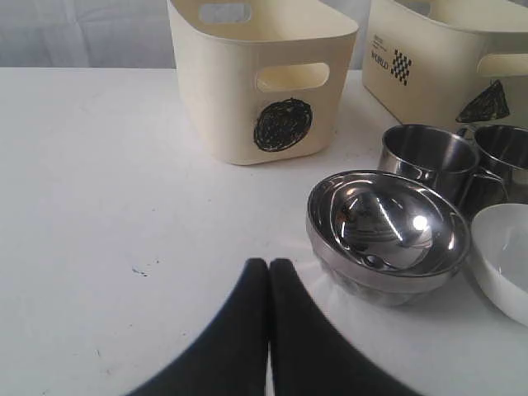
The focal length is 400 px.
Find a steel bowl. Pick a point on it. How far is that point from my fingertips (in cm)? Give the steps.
Where the fingertips would meet: at (268, 288), depth ≈ 12.0 cm
Steel bowl: at (388, 235), depth ≈ 31.1 cm
Forward = object depth - fingertip depth = 31.1 - 12.0 = 19.1 cm
Right of the fingertips ≈ 9.4 cm
Down from the fingertips ≈ 1.1 cm
Distance = sqrt(forward^2 + right^2 + down^2) = sqrt(19.1^2 + 9.4^2 + 1.1^2) = 21.3 cm
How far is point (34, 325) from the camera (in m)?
0.280
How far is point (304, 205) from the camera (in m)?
0.408
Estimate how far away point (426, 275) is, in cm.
26.5
